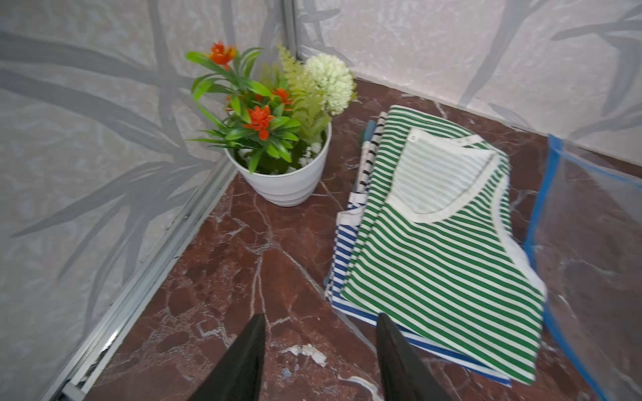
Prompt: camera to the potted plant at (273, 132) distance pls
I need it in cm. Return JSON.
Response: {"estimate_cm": 23.0}

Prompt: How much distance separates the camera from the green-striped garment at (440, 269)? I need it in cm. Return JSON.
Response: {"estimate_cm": 26.2}

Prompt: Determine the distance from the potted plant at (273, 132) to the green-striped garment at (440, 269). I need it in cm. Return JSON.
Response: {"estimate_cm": 23.6}

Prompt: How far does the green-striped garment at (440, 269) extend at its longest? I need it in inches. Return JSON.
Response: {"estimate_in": 10.5}

